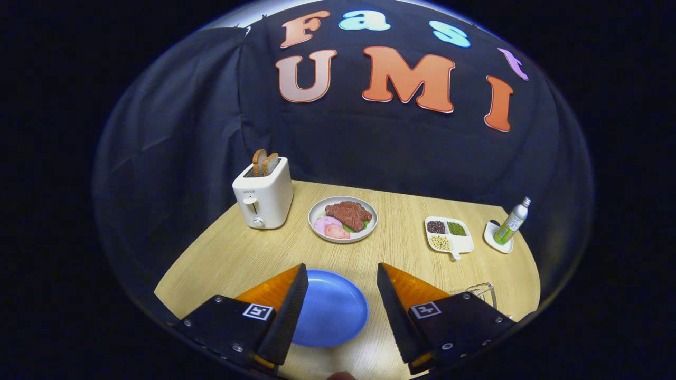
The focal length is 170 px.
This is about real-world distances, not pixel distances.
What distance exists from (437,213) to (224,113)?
106.9cm

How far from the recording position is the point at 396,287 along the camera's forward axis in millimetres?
97

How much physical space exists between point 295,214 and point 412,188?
1.631ft

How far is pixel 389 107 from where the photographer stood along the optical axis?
1.799ft

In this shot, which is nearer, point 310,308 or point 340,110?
point 310,308

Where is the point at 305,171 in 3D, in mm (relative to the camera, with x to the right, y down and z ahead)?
(-181, -144, 821)

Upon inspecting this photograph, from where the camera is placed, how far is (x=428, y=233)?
0.433 meters

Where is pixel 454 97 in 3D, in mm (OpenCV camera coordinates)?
(422, -430, 436)

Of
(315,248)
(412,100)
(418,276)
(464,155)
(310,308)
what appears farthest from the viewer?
(464,155)

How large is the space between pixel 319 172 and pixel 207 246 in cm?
59.6

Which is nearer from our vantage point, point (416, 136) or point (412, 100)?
point (412, 100)

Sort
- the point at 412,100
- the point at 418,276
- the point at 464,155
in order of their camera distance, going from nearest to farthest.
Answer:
1. the point at 418,276
2. the point at 412,100
3. the point at 464,155

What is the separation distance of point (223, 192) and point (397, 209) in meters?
0.858

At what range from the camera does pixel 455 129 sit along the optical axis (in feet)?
1.680

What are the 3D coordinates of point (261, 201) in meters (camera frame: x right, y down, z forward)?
(-0.200, 0.012, 0.396)

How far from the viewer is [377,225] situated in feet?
1.636

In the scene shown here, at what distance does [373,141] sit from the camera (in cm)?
64.5

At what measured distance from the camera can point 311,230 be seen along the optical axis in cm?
47.0

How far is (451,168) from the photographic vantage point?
60.7 centimetres

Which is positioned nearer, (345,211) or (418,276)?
(418,276)

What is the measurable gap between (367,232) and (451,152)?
495 mm

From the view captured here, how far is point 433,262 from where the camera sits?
1.180 ft

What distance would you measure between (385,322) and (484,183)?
743 mm
